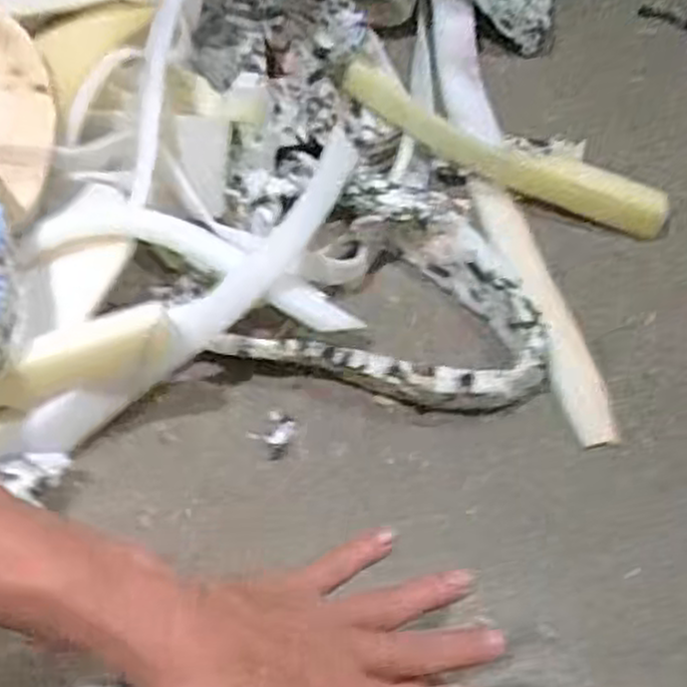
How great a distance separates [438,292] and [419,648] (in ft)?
1.180

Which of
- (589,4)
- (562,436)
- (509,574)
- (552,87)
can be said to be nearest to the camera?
(509,574)

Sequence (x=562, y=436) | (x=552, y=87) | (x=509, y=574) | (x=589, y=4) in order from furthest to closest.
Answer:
(x=589, y=4) → (x=552, y=87) → (x=562, y=436) → (x=509, y=574)

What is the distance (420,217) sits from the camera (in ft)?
2.166

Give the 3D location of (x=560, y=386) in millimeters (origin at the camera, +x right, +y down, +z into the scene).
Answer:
(165, 33, 608)

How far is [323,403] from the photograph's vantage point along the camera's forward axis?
1.965ft

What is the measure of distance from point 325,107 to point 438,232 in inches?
6.58

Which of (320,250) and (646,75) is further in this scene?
(646,75)

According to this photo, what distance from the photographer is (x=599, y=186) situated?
746 millimetres

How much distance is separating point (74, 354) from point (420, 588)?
26.5cm

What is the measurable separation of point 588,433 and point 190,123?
15.01 inches

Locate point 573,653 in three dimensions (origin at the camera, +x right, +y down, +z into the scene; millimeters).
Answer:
(143, 193, 497)

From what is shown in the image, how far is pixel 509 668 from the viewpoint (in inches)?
19.34

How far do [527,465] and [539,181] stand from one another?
11.66 inches

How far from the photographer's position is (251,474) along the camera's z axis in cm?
55.5

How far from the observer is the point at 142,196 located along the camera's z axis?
2.139 feet

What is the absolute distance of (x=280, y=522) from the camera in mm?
533

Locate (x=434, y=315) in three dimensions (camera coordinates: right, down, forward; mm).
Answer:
(75, -23, 667)

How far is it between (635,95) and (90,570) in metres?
0.799

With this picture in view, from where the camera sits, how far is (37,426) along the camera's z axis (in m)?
0.528

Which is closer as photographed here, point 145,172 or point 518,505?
point 518,505

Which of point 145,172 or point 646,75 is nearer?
point 145,172

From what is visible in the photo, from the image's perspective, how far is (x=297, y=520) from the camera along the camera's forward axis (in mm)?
536
